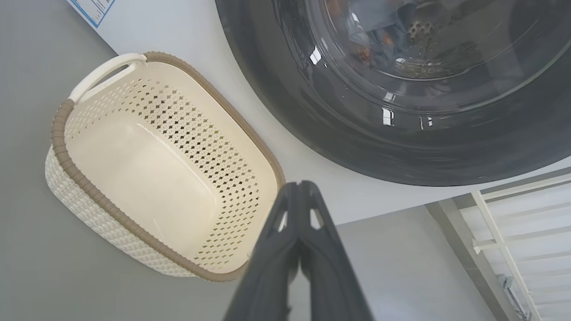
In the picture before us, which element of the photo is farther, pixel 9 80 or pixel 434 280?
pixel 434 280

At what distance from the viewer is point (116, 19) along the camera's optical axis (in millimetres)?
421

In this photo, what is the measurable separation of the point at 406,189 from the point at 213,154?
0.316 m

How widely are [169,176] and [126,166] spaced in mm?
66

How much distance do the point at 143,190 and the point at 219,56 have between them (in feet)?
0.742

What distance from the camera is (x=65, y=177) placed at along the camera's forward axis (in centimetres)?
29.2

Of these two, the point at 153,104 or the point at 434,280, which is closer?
the point at 153,104

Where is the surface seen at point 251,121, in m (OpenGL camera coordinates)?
(-0.052, 0.060, -0.468)

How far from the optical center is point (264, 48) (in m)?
0.342

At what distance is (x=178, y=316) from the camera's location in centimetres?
43.4

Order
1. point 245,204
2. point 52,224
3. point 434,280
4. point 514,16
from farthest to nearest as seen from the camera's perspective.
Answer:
point 434,280 → point 245,204 → point 52,224 → point 514,16

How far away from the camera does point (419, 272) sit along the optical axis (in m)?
1.093

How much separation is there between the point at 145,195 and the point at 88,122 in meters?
0.128

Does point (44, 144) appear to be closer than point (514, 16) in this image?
No

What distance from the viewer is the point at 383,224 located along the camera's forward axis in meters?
1.015

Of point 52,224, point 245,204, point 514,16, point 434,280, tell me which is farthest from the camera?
point 434,280

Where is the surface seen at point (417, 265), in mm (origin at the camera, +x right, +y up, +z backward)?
(489, -391, -1104)

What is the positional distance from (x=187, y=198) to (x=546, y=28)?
0.519 meters

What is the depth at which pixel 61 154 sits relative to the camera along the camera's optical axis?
26.6 centimetres

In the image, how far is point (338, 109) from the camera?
0.367 meters

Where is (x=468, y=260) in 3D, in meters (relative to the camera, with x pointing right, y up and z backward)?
(0.906, -0.499, -1.452)

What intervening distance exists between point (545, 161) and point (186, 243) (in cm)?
48.2

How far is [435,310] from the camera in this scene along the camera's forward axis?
1085 mm
